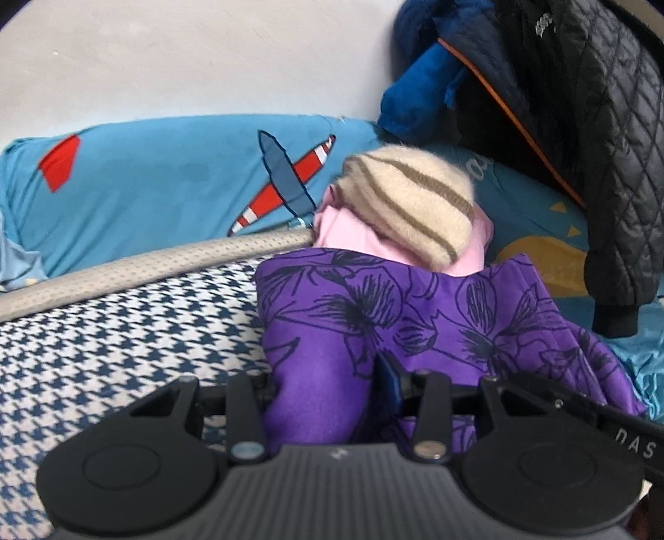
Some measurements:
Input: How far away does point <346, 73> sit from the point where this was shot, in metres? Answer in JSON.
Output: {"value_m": 0.457}
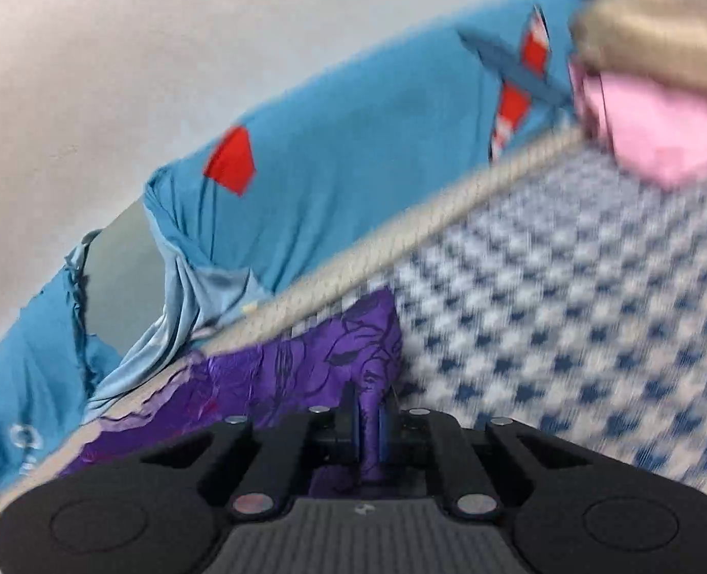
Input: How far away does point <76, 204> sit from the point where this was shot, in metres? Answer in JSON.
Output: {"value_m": 0.365}
